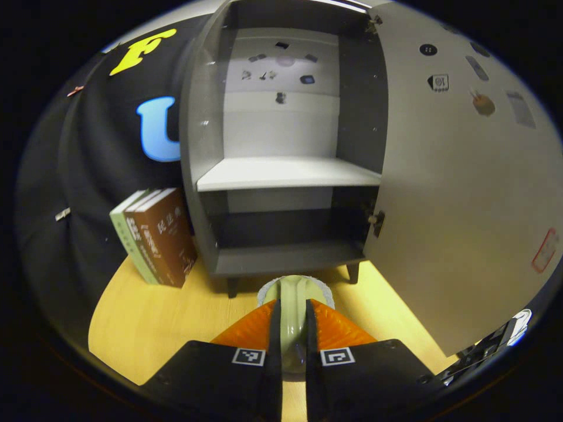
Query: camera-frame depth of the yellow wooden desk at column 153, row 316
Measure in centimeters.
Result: 32.4 cm
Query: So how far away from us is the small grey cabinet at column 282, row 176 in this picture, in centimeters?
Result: 31.7 cm
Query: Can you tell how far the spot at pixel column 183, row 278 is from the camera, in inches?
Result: 18.2 in
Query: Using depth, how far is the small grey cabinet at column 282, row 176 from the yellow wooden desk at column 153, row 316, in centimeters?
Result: 50.7 cm
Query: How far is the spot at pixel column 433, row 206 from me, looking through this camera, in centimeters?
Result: 20.4 cm
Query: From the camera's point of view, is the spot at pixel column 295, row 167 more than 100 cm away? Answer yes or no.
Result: No
